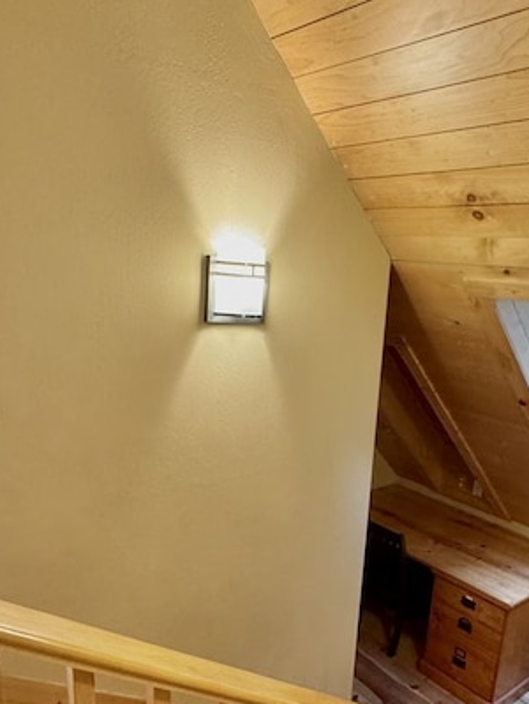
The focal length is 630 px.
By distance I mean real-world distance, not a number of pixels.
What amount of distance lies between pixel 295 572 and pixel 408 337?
4.01 ft

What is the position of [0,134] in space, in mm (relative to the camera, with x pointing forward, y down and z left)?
(1602, -483, 599)

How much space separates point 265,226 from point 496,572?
7.48 ft

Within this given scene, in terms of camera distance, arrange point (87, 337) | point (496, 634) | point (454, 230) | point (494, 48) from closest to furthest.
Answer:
point (494, 48)
point (87, 337)
point (454, 230)
point (496, 634)

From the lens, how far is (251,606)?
225 centimetres

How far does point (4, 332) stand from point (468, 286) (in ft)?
5.14

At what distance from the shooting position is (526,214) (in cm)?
187

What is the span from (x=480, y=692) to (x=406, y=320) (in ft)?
6.57

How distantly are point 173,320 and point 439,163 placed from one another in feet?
2.98

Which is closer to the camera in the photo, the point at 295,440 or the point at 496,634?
the point at 295,440

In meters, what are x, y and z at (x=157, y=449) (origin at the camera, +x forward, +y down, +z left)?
(1.94, 0.31, 0.32)

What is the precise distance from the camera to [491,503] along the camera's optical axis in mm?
3621

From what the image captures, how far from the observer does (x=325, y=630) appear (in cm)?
251

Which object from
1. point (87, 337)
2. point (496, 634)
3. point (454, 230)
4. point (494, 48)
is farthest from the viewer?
point (496, 634)

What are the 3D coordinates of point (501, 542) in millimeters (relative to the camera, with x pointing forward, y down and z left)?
(3472, 1129, -1401)

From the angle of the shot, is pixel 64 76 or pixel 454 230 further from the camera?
pixel 454 230

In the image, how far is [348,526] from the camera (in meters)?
2.53

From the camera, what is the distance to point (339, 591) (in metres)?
2.54

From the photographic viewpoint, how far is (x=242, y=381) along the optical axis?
209 centimetres

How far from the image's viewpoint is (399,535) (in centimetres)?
351

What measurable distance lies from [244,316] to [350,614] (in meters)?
1.45

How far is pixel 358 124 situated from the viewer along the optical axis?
6.49ft

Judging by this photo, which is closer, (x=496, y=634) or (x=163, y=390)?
(x=163, y=390)
